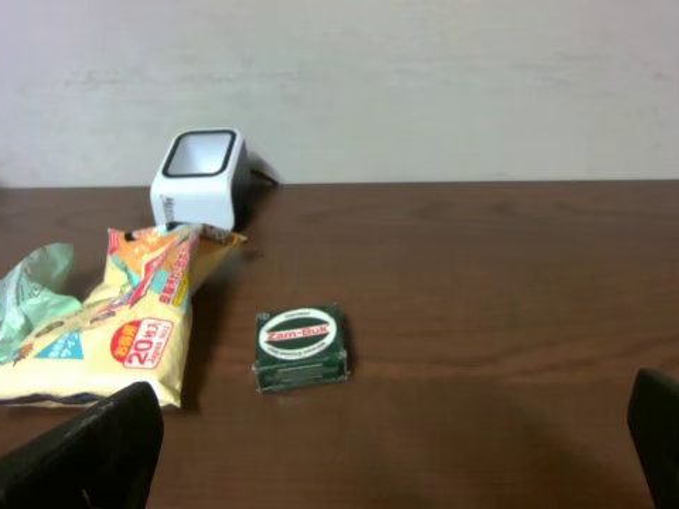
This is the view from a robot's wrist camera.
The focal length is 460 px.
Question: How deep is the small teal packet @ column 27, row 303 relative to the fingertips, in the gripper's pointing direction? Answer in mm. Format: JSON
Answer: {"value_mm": 224}

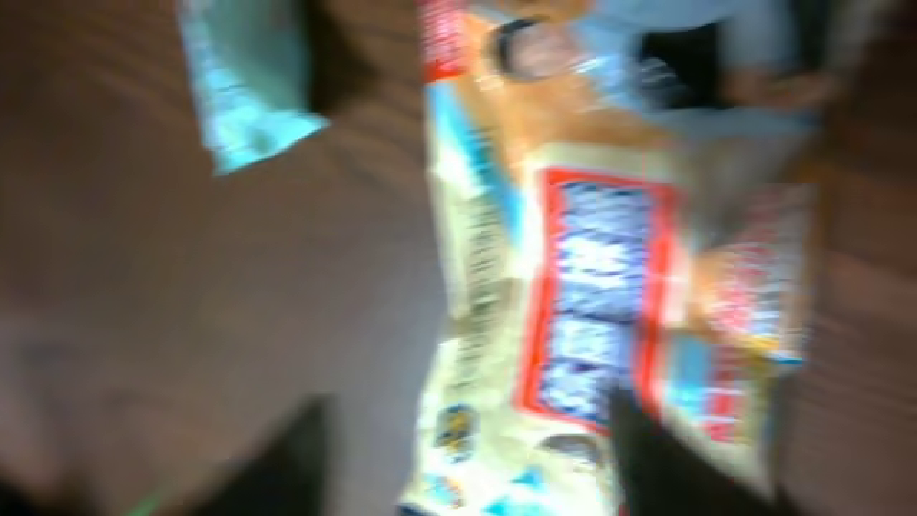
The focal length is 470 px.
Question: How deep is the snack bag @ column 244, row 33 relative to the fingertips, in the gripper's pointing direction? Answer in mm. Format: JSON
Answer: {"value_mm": 125}

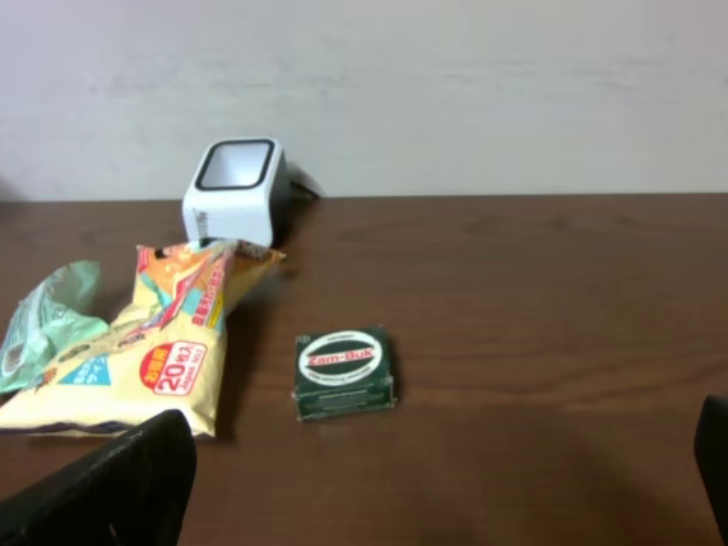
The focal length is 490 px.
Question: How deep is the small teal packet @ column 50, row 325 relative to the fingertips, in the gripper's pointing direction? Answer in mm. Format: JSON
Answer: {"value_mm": 224}

